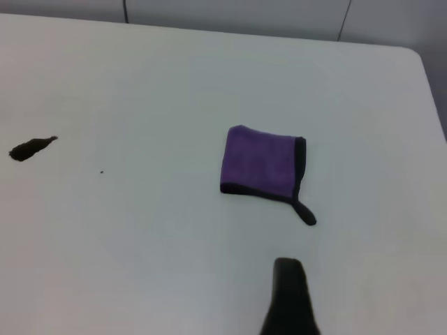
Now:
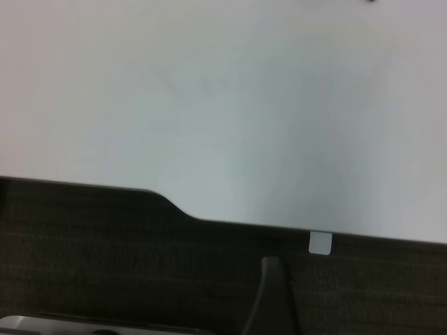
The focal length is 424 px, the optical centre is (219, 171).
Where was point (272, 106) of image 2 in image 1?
[228, 275]
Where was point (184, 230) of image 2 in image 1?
out of view
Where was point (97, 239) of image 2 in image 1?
out of view
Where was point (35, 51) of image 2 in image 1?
[23, 228]
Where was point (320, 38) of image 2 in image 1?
[266, 219]
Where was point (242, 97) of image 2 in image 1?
[202, 267]
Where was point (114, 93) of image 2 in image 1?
[88, 264]
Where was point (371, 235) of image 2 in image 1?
out of view
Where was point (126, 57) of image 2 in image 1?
[103, 233]
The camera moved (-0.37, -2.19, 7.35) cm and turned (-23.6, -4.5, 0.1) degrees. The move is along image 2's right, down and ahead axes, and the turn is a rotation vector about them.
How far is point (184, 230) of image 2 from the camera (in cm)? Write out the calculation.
In image 1: out of view, so can't triangulate
Depth by eye ≈ 143.3 cm
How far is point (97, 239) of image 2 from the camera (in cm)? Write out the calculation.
In image 1: out of view, so can't triangulate
Depth by eye ≈ 143.5 cm
